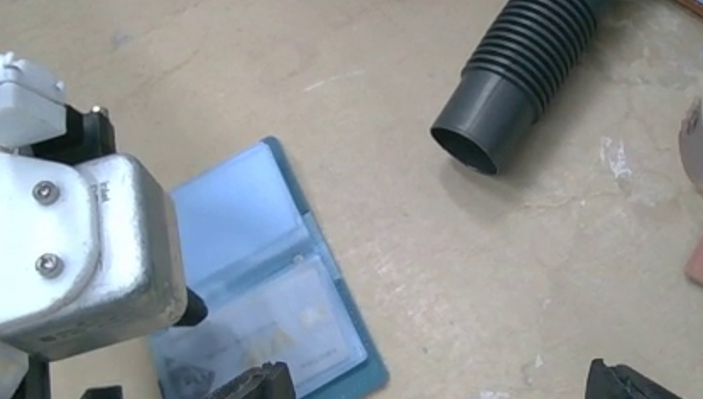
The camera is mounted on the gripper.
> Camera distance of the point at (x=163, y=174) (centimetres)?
43.9cm
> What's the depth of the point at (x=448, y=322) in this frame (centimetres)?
34.1cm
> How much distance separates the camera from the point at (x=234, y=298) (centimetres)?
37.4cm
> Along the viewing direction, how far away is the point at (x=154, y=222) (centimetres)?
19.2cm
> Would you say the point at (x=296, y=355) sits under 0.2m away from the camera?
No
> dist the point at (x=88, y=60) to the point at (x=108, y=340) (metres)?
0.351m
